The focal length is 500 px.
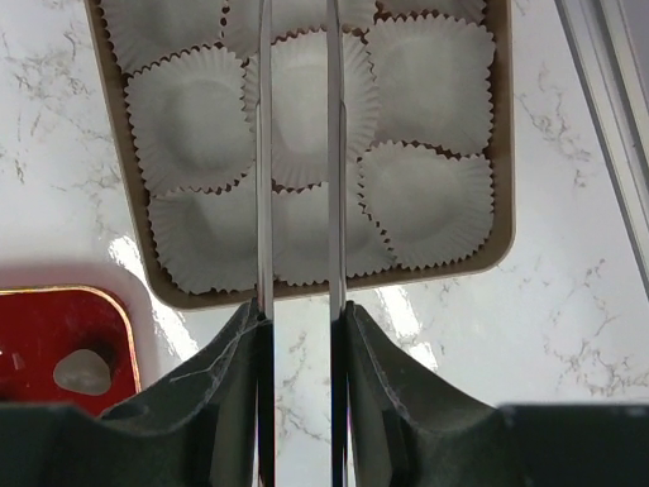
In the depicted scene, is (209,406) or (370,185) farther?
(370,185)

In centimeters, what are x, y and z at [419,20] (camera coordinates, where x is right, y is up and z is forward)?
(4.6, 10.9, 24.2)

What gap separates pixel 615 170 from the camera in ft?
1.034

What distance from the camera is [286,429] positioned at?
0.329m

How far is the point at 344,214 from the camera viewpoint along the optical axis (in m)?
0.259

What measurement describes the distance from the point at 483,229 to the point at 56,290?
0.253 metres

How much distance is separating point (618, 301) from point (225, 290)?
0.248 m

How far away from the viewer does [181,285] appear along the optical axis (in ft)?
0.870

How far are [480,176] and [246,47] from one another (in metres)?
0.139

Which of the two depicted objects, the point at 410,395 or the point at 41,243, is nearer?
the point at 410,395

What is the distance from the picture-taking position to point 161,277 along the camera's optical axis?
10.09 inches

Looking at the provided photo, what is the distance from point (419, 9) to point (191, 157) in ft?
0.479

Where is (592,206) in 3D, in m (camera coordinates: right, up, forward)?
(0.163, 0.022, 0.303)

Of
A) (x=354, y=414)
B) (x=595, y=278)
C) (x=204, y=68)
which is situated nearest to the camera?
(x=354, y=414)

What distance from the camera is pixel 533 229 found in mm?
305

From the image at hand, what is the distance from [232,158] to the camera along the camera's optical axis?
0.277 metres

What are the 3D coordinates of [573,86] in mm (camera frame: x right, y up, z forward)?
(142, 89, 284)

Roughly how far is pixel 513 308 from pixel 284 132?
0.593ft

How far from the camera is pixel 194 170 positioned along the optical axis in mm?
275

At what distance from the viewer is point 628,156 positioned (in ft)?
1.033

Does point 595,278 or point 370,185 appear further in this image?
point 595,278

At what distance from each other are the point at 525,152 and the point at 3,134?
0.299 meters

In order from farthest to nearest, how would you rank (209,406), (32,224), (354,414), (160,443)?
(32,224) > (354,414) > (209,406) > (160,443)
